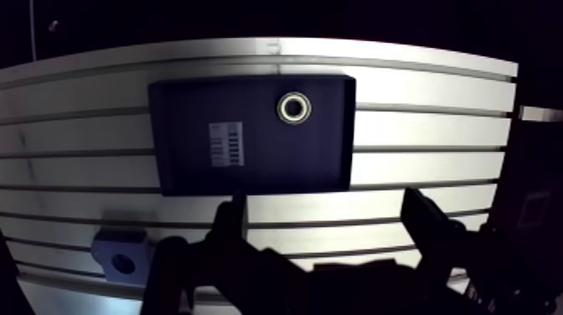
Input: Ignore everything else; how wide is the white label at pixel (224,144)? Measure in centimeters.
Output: 3.6cm.
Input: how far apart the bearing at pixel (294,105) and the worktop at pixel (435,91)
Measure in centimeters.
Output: 17.3cm.
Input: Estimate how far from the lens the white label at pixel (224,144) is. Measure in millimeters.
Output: 351mm.
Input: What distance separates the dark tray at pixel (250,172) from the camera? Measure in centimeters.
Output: 36.3cm.
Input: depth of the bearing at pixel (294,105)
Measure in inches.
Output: 13.2in.
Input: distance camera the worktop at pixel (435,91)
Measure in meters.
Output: 0.341m.
